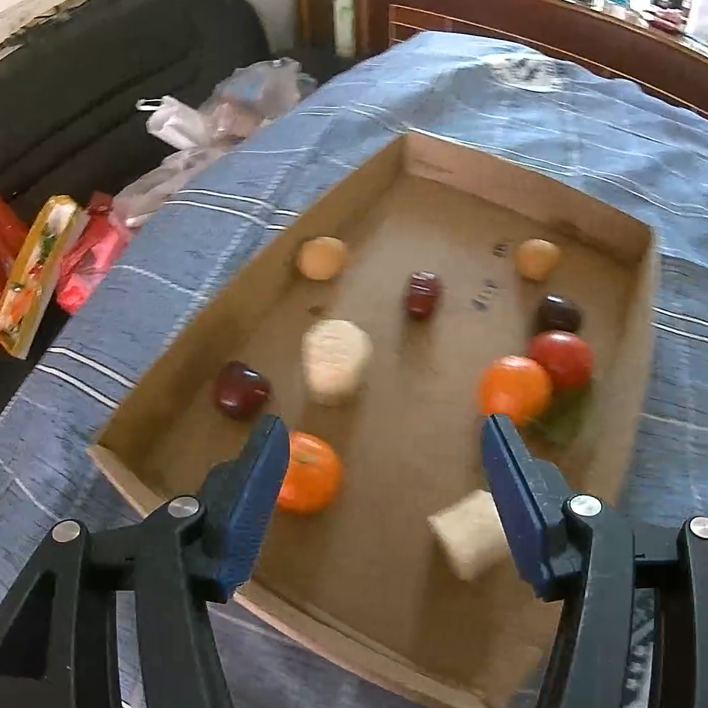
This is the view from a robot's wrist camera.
Which side edge of the image is the dark cherry @ (241,391) not nearer to than the red tomato @ (563,354), right or left?
right
If the red tomato @ (563,354) and the dark cherry @ (241,391) swapped places, would the red tomato @ (563,354) end up farther left in the picture?
yes
